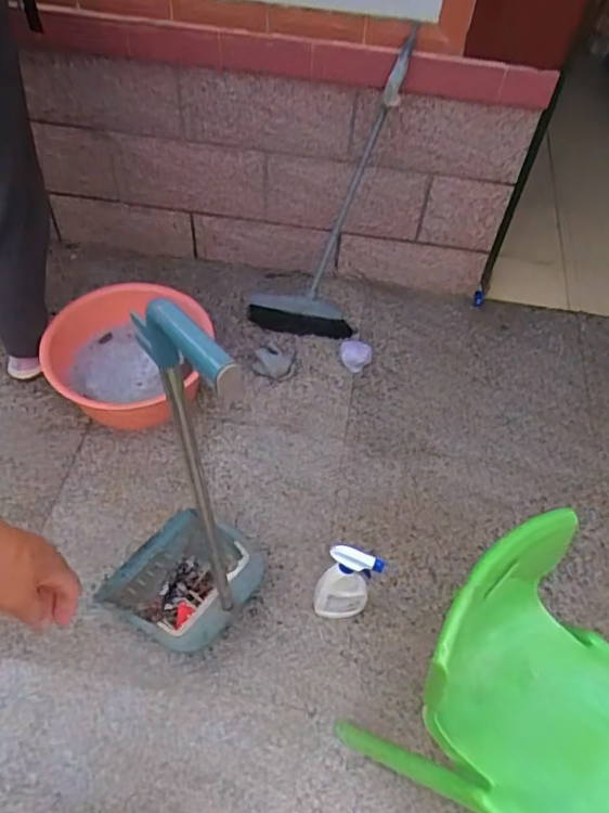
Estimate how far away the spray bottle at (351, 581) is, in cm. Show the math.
Edge pixels: (360, 550), (331, 619)
True size ≈ 13.2 cm
Size in pixels = sqrt((360 - 331)^2 + (619 - 550)^2) = 75 px
Focal length ≈ 630 px
Depth = focal length * true size / size in pixels = 630 * 13.2 / 75 = 110.9 cm
